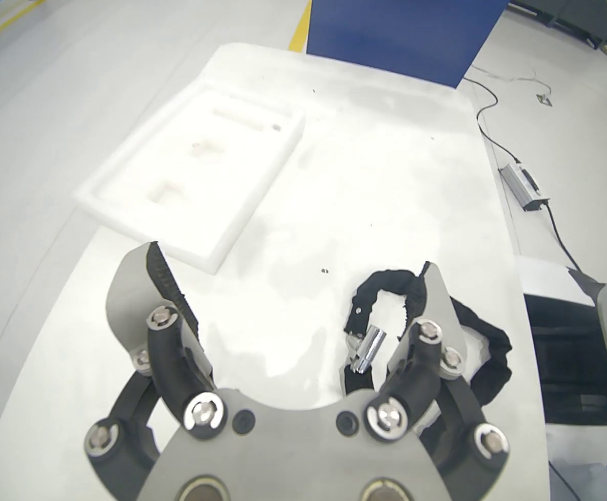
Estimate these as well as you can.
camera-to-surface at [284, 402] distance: 24.6 cm.
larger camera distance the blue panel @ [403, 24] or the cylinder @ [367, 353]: The blue panel.
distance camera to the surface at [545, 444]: 25.3 cm.
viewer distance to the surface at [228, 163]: 34.0 cm.
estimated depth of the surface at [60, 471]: 18.8 cm.
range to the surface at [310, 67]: 53.3 cm.
